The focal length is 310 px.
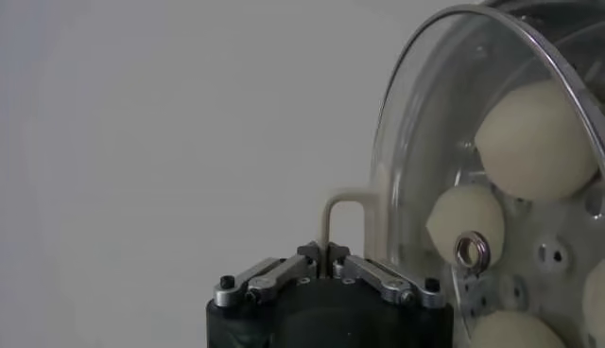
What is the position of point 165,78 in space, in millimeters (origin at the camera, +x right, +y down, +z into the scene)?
(-214, -157, 486)

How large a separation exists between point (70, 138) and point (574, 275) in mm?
616

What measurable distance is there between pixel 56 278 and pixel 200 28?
0.451 meters

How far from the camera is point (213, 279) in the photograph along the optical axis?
479mm

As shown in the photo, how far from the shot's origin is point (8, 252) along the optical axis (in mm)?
478

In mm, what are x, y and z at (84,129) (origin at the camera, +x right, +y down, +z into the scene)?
(-340, -78, 481)

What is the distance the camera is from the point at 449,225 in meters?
0.266

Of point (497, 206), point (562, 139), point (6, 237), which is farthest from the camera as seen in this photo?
point (6, 237)

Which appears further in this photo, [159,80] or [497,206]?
[159,80]

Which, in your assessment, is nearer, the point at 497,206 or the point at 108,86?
the point at 497,206

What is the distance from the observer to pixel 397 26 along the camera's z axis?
51.0 centimetres

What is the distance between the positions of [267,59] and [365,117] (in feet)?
0.593

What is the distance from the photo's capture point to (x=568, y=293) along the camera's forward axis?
0.197m

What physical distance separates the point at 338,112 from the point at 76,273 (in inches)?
18.99

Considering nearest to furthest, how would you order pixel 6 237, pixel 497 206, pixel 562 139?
pixel 562 139, pixel 497 206, pixel 6 237

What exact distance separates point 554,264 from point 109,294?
0.556m

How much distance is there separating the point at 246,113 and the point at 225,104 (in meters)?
0.036

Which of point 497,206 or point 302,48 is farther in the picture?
point 302,48

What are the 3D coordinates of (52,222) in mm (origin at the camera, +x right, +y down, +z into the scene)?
(-388, 67, 479)

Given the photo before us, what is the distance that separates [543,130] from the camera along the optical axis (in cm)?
18.1

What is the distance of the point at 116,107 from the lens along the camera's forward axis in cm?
48.3

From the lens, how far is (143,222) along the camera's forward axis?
48.1 cm

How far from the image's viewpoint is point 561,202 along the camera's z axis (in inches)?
8.03
